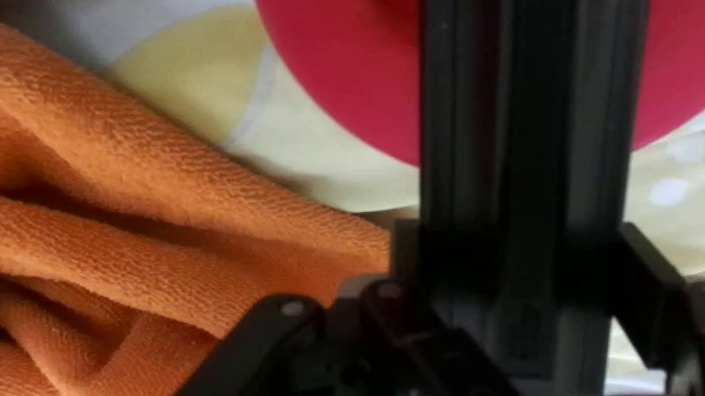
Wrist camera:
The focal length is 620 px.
[request] Compute the depth of the pink bowl @ (309, 20) in camera coordinates. Round it. Tell me briefly.
[reply] Its depth is about 16cm.
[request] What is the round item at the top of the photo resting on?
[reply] A pale, patterned cloth
[request] Find the real distance, not the image one, between the pink bowl @ (309, 20) and the point @ (527, 54). Round it. Tell me briefly.
[reply] About 6cm, straight-line.
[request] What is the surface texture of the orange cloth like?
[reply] It has a nubby, terry-like texture with small raised loops.
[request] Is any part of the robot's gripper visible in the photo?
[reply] Yes, it is.
[request] Find the depth of the spot at pixel (274, 93). Round it. Tell me briefly.
[reply] Roughly 19cm.
[request] Tell me the distance from the viewpoint to the point @ (527, 54). Round it. Tell me briefly.
[reply] Roughly 12cm from the viewpoint.
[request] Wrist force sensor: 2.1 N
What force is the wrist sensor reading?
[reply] 2.1 N
